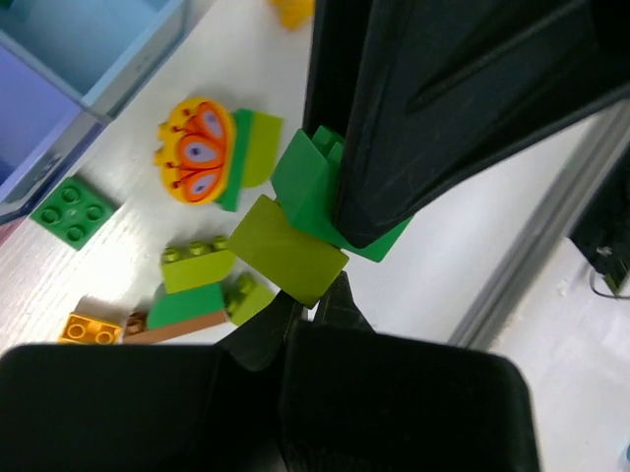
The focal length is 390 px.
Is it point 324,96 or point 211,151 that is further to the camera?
point 211,151

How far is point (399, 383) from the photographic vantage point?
39 millimetres

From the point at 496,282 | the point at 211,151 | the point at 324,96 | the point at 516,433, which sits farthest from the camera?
the point at 496,282

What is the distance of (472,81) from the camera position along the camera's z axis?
7.9 centimetres

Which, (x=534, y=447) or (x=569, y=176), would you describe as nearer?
(x=534, y=447)

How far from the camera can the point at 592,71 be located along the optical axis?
0.269 ft

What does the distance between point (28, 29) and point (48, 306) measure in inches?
6.41

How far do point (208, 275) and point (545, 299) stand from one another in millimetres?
339

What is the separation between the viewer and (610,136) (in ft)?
1.277

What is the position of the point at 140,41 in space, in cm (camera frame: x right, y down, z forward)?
(-7.8, -8.8, 17.1)

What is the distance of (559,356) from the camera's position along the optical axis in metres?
0.417

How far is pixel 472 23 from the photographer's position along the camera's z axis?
0.072 m

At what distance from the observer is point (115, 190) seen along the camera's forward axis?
0.804 ft

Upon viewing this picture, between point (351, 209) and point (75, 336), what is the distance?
0.717 ft

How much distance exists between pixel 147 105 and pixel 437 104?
0.217 m

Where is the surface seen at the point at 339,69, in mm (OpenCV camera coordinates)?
(7, -49, 110)

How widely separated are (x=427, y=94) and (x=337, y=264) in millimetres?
53

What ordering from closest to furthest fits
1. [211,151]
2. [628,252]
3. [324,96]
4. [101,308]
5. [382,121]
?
1. [382,121]
2. [324,96]
3. [211,151]
4. [101,308]
5. [628,252]

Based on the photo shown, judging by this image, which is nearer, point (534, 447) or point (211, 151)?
point (534, 447)

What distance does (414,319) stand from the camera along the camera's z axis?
1.135 ft

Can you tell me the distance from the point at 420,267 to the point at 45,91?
29.6cm

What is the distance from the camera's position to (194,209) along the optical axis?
264 millimetres

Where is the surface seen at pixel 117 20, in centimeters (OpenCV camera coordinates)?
(-11.7, -13.1, 22.7)
